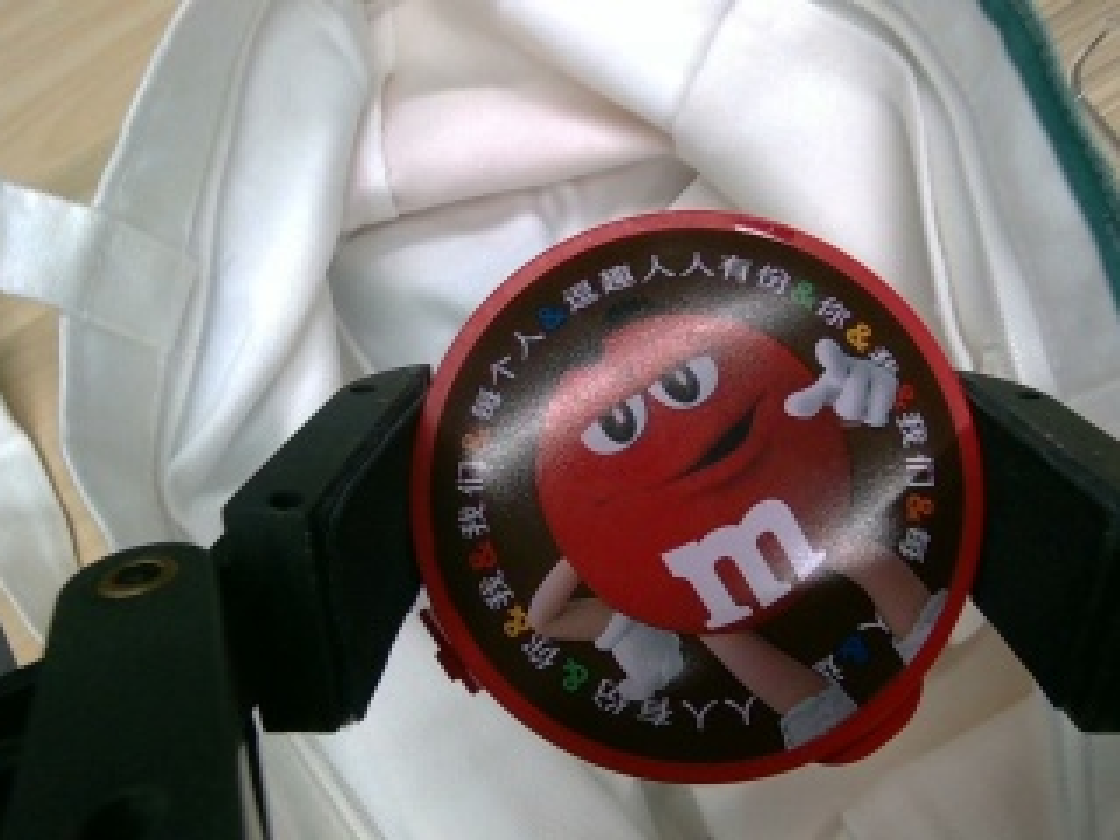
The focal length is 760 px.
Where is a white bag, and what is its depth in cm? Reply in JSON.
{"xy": [365, 148], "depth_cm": 22.5}
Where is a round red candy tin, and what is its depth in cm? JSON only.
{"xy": [694, 498], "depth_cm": 7.9}
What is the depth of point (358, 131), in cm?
22.4
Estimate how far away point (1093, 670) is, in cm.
7.2
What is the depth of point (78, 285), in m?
0.164
